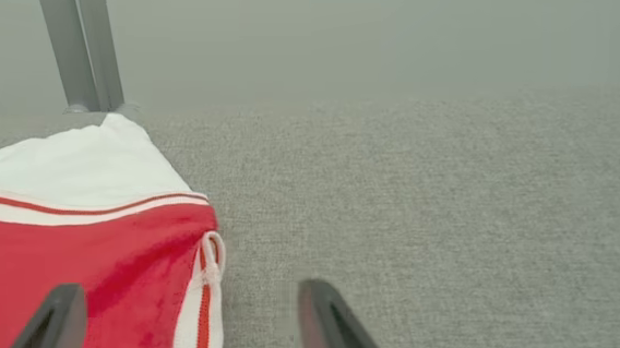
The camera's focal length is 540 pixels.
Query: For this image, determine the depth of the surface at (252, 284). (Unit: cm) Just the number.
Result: 20.4
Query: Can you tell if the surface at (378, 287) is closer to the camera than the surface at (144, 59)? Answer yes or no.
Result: Yes
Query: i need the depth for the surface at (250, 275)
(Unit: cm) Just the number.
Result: 20.7
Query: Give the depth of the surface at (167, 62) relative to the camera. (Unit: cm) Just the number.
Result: 62.0
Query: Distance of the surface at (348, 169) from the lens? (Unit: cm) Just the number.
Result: 28.1
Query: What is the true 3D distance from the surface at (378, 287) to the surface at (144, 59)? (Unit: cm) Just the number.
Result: 49.4
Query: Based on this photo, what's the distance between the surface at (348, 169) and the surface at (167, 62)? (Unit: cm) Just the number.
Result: 40.4
